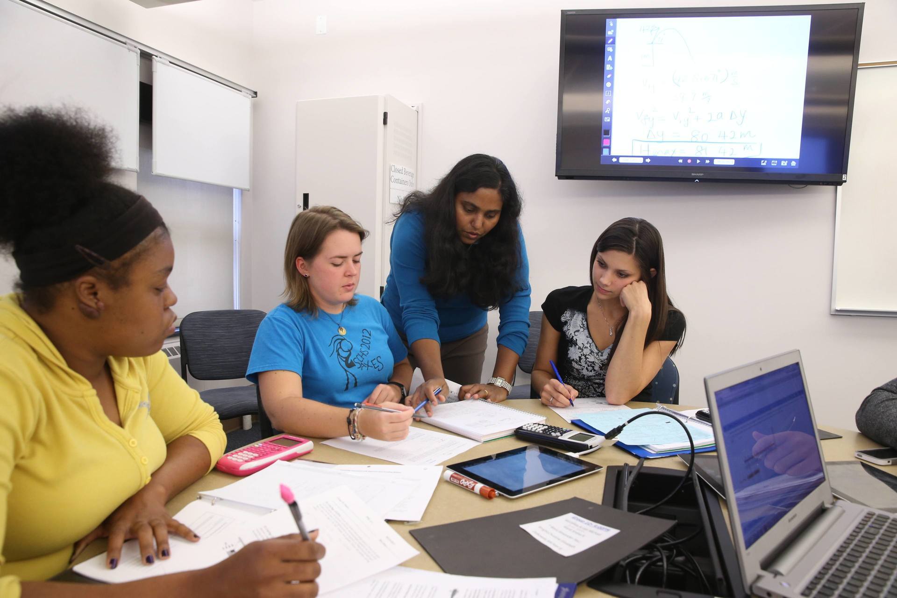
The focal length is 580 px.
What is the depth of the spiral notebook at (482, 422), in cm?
145.3
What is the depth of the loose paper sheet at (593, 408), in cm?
163.3
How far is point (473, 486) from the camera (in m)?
1.03
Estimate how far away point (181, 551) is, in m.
0.81
